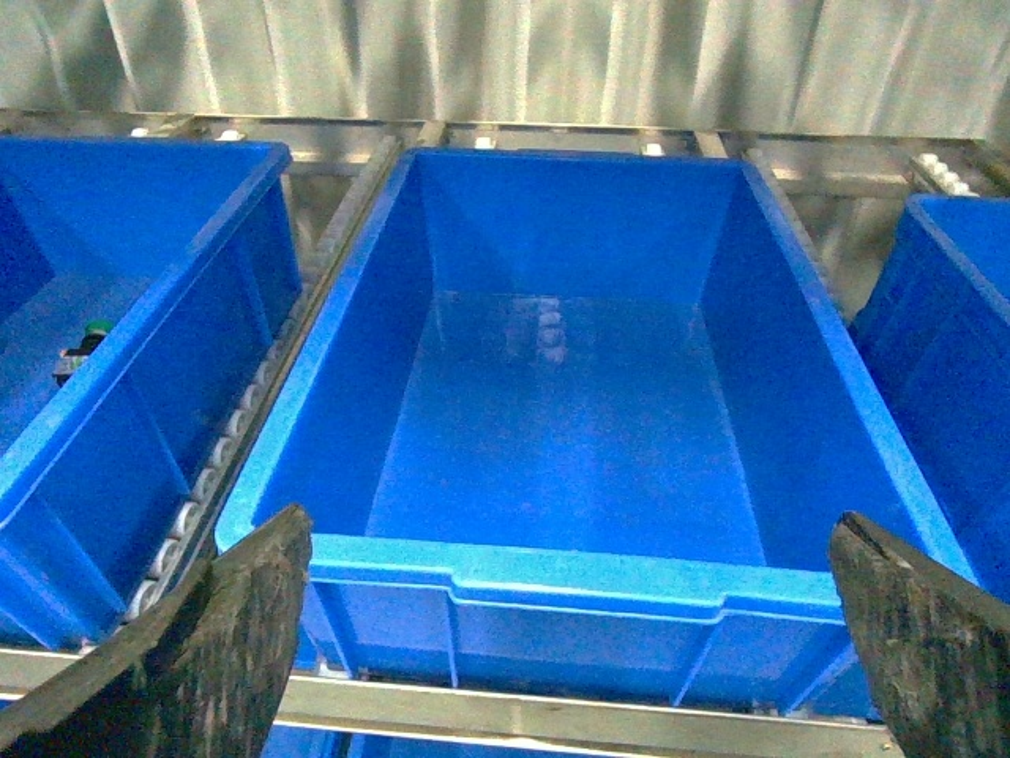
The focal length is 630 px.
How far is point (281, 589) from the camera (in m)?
0.089
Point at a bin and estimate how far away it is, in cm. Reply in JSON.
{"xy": [576, 427], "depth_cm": 59.1}
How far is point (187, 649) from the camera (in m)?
0.069
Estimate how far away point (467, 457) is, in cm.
56.2
